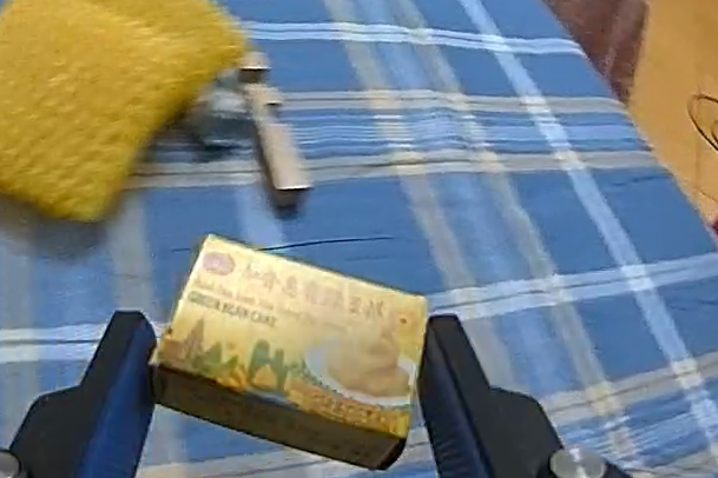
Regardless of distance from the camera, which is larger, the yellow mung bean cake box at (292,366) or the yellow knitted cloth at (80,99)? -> the yellow knitted cloth
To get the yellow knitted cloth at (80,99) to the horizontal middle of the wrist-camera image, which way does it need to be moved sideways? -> right
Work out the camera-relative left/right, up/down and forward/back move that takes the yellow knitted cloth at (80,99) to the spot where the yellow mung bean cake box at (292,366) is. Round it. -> 0.07 m right, then 0.05 m down, then 0.13 m back
